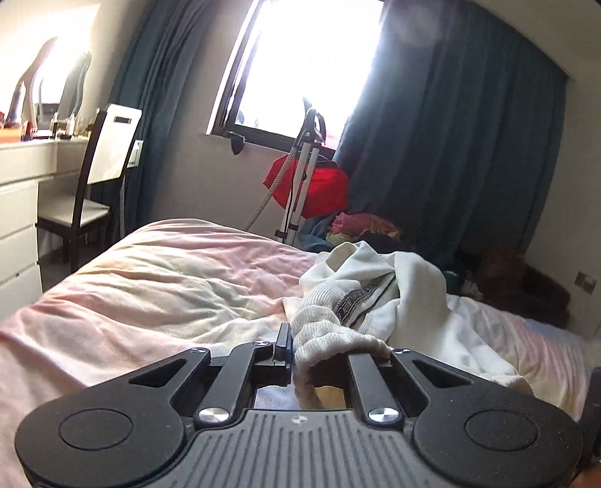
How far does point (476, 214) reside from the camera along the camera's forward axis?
1680 mm

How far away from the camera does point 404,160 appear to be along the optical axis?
63.81 inches

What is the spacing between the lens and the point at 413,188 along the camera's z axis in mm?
1666

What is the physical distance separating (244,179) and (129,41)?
1.413 m

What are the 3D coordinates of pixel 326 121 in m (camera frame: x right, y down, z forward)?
(0.166, -0.778, 1.720)

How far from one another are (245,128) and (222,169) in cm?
30.9

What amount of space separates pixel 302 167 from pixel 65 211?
3.890 ft

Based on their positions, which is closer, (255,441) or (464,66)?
(255,441)

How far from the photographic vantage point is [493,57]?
1386 mm

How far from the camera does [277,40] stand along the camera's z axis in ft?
5.429

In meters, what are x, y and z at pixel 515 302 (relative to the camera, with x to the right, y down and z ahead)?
(1.028, 0.263, 1.088)

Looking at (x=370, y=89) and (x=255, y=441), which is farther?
(x=370, y=89)

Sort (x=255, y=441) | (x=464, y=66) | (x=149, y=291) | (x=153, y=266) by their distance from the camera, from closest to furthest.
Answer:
(x=255, y=441), (x=149, y=291), (x=153, y=266), (x=464, y=66)

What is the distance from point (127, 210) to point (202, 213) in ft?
1.736

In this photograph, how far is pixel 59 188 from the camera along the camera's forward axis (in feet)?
3.675

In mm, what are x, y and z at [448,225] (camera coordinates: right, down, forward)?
(954, -129, 1706)

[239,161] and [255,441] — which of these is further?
[239,161]

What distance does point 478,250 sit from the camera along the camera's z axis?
1735 mm

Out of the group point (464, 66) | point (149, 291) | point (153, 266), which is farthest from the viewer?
point (464, 66)

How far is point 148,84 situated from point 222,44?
557mm

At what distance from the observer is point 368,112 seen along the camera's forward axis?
5.139 ft

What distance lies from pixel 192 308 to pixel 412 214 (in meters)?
1.603

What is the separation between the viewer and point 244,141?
1.731 meters
